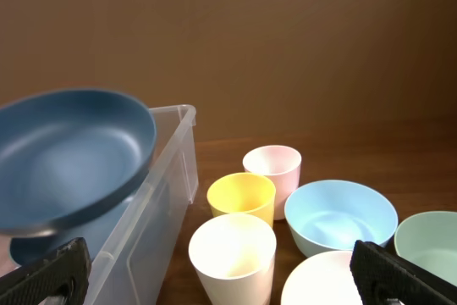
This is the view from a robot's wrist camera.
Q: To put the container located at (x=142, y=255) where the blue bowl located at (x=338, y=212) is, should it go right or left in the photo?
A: Right.
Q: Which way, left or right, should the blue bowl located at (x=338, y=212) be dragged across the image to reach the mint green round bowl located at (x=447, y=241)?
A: Right.
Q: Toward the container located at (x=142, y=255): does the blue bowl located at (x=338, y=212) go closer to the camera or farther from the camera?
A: Closer.
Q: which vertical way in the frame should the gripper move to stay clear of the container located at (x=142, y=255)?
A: Up.
